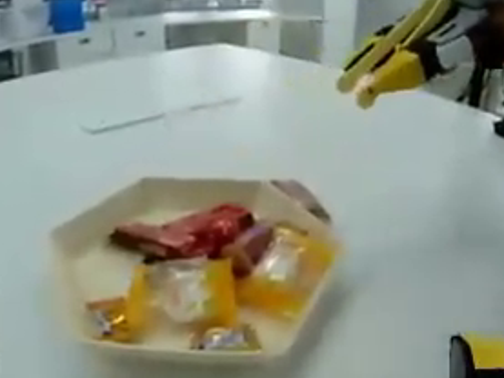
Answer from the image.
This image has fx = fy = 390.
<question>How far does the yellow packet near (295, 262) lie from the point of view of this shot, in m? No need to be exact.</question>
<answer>0.25 metres</answer>
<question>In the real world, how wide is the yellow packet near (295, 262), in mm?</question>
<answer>43 millimetres</answer>
